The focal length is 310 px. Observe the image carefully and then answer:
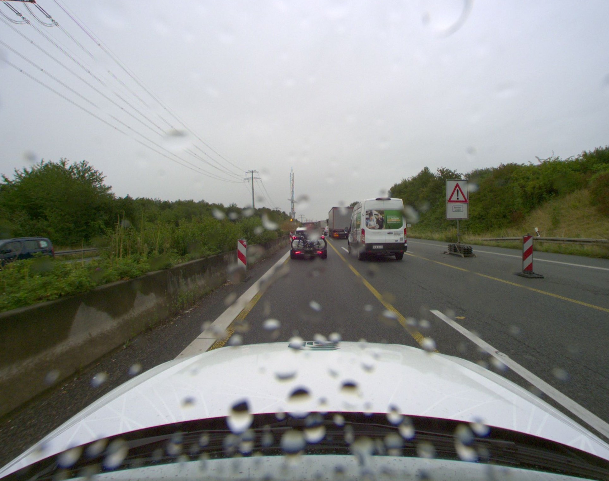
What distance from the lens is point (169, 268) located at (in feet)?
19.3

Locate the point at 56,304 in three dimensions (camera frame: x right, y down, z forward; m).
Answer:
(-2.60, 0.66, 3.31)

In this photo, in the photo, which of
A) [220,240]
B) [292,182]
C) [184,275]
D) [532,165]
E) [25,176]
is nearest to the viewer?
[184,275]

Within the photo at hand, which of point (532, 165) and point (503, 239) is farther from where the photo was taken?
point (532, 165)

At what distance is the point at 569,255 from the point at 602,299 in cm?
1030

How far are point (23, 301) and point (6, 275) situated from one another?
1.37 m

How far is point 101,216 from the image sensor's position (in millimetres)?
34706

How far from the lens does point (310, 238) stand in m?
14.3

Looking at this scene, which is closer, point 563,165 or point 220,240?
point 220,240

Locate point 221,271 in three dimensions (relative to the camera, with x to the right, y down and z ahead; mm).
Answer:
(-2326, 858, 8703)

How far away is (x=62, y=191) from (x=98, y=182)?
15.2 ft

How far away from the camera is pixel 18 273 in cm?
402

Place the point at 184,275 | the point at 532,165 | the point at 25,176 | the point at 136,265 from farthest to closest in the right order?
the point at 25,176
the point at 532,165
the point at 184,275
the point at 136,265

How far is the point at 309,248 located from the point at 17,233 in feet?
85.5

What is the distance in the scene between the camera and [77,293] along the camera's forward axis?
3.63 m

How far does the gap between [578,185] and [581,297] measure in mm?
26159

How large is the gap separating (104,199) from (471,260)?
3444 centimetres

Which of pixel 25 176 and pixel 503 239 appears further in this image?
pixel 25 176

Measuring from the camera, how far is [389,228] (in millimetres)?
12805

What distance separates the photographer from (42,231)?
28242 millimetres

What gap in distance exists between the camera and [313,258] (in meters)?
15.1

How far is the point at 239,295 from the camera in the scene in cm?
711

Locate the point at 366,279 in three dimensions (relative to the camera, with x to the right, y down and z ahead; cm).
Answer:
(182, 110, 894)
